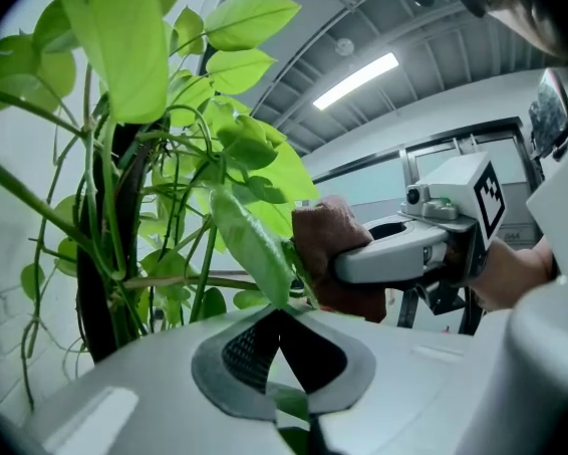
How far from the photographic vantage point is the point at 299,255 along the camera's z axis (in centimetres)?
12.5

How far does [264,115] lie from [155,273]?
10.048ft

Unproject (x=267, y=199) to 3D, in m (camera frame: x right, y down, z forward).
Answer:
(-0.026, -0.044, 0.234)

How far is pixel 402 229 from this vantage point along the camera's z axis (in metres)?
0.13

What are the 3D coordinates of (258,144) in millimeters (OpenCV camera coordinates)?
(-29, -96, 161)

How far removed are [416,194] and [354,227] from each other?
94 millimetres

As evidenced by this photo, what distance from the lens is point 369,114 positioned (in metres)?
2.04

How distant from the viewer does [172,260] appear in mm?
197

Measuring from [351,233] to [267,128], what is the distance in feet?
0.54

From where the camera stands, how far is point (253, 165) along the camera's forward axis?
0.20 metres

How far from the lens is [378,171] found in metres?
2.09

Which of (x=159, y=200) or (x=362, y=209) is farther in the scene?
(x=362, y=209)

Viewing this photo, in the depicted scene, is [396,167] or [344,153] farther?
[344,153]

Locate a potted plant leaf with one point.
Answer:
(253,250)

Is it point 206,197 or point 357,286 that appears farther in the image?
point 206,197

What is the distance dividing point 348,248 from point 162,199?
0.31 metres

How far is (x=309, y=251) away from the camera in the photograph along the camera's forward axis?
0.12 m

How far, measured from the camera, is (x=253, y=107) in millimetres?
1838
